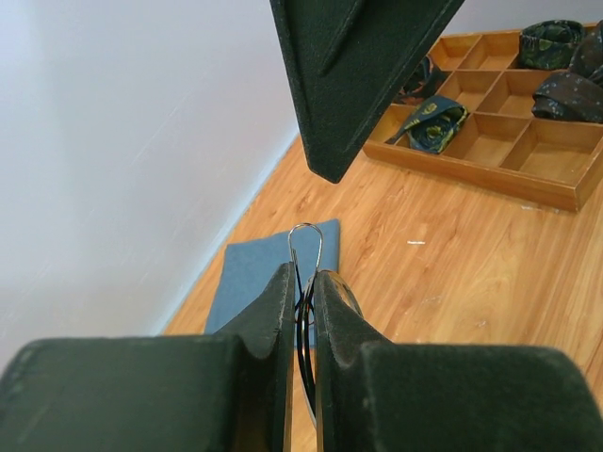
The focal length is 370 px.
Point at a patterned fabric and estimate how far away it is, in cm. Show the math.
Pixel: (434, 122)
Opposite edges: (413, 148), (454, 101)
Apparent size = sqrt((454 - 413)^2 + (148 - 101)^2) = 62 px
Physical size ≈ 8.6 cm
Depth = focal length * physical size / apparent size = 370 * 8.6 / 62 = 51.3 cm
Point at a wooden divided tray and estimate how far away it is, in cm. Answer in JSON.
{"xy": [558, 154], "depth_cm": 46.5}
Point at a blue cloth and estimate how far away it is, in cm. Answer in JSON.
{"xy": [252, 263], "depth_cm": 66.3}
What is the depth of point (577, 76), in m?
0.409
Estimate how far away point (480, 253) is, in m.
0.456
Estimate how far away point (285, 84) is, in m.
0.843
